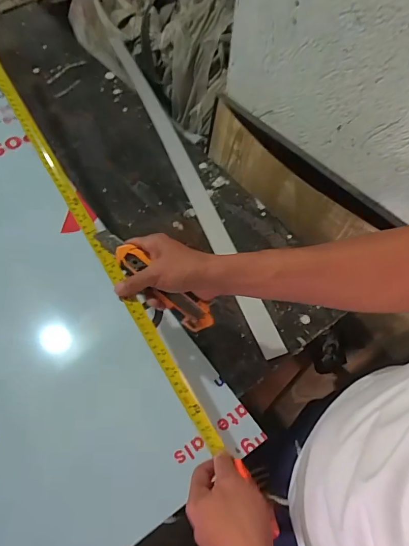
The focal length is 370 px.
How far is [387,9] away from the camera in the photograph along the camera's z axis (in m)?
0.498

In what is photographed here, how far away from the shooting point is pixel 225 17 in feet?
3.139

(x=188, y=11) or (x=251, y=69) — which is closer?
(x=251, y=69)

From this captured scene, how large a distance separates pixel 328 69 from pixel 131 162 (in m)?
0.386

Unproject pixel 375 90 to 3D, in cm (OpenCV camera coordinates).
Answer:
(23.7, -25.3, 56.2)

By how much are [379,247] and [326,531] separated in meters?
0.250

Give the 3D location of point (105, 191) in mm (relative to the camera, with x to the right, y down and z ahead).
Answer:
(-195, -156, 724)

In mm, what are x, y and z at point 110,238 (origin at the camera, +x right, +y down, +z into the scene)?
(-119, -43, 464)

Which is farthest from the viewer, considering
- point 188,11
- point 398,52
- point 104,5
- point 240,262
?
point 104,5

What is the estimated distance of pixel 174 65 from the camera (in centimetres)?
104.9

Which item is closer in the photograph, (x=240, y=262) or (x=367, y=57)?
(x=240, y=262)

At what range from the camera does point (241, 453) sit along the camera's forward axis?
48.5cm

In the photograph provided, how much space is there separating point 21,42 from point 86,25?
0.401 meters

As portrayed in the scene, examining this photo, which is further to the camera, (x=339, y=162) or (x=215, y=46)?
(x=215, y=46)

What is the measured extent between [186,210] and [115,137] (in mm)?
260

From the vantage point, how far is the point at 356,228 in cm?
63.5

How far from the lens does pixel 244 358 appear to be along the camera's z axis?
552mm

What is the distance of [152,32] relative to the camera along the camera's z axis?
106.6cm

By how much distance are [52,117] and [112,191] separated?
0.275m

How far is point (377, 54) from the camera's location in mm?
535

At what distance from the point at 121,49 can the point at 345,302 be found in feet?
3.110

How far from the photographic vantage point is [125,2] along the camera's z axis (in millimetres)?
1166

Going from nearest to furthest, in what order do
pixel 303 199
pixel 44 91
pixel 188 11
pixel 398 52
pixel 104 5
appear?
pixel 398 52 < pixel 303 199 < pixel 44 91 < pixel 188 11 < pixel 104 5
